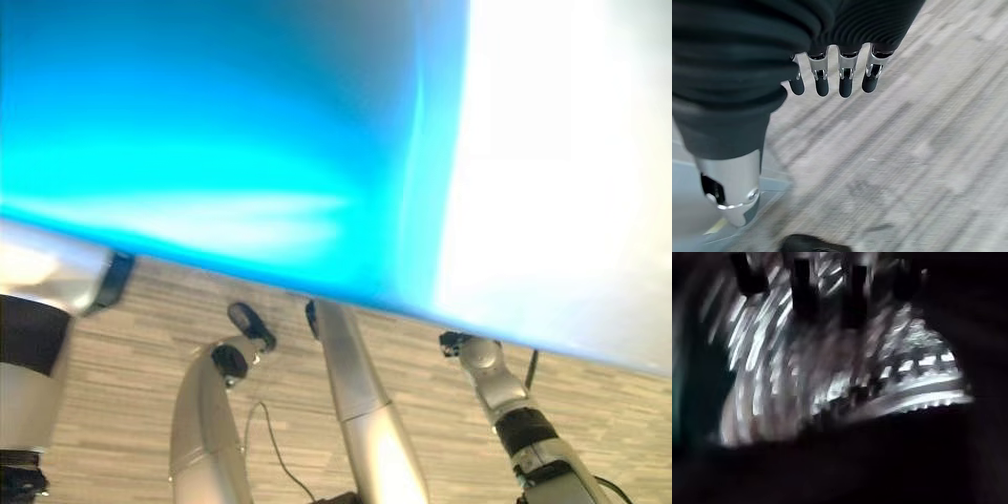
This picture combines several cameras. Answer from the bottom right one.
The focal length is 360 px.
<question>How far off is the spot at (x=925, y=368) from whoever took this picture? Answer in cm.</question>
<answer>roughly 8.7 cm</answer>
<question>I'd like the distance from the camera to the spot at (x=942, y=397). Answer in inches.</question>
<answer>roughly 3.4 in</answer>
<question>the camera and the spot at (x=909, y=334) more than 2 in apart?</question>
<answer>yes</answer>
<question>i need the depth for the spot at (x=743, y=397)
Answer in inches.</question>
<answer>roughly 3.8 in</answer>
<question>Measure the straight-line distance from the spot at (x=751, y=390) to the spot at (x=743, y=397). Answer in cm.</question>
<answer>roughly 0.3 cm</answer>
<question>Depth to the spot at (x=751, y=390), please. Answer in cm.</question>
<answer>roughly 9.7 cm</answer>
